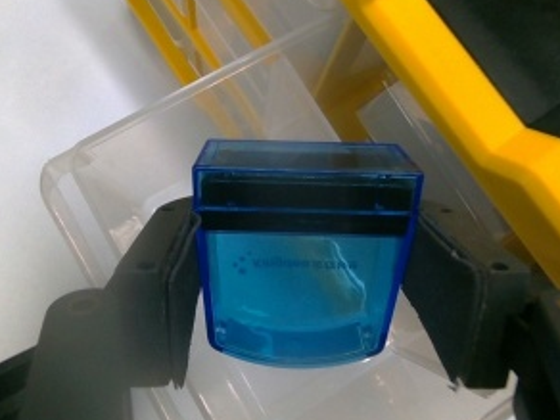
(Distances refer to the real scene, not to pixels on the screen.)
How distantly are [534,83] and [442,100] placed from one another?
0.03m

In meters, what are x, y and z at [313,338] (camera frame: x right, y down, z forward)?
(0.007, 0.027, 0.089)

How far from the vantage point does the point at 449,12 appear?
113mm

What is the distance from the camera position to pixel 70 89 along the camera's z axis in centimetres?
40.6

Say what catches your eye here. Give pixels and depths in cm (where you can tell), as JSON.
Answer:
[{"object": "open drawer", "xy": [98, 194]}, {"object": "blue box", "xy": [303, 261], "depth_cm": 8.8}]

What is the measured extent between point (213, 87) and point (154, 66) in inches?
13.13

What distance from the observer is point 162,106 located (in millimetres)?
121

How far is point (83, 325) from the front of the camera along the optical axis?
0.204 feet

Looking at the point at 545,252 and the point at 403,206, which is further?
the point at 545,252

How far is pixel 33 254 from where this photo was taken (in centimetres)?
37.8

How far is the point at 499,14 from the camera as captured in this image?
0.376ft

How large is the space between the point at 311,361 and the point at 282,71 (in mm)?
84

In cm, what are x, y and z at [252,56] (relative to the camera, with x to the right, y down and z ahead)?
(-0.8, -4.6, 12.5)

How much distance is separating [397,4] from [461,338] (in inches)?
3.38

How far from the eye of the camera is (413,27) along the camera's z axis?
0.11 meters

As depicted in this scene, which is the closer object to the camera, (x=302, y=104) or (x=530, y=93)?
(x=530, y=93)

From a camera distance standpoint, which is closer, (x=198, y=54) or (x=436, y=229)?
(x=436, y=229)

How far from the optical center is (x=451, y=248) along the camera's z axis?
8.0 cm
